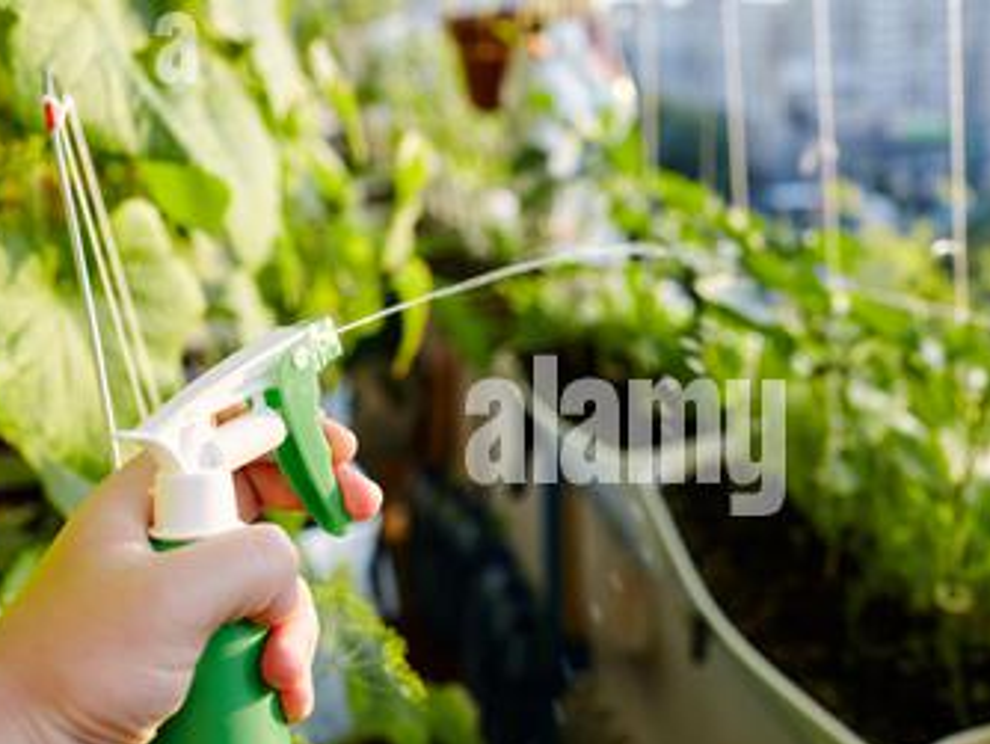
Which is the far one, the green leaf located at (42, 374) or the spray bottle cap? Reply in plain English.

Comparing the spray bottle cap and the green leaf located at (42, 374), the more distant object is the green leaf.

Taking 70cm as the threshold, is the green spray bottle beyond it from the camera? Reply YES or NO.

YES.

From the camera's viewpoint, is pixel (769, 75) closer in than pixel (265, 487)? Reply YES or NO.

NO.

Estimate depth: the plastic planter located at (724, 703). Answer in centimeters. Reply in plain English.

The distance from the camera to the plastic planter located at (724, 703) is 150cm.

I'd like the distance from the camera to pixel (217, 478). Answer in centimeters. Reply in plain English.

Pixel (217, 478) has a depth from the camera of 85cm.

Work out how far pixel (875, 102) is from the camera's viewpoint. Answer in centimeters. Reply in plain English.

From the lens, pixel (875, 102) is about 168cm away.

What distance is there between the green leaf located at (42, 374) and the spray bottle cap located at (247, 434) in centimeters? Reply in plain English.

The 3D distance between the green leaf located at (42, 374) and the spray bottle cap located at (247, 434) comes to 30cm.

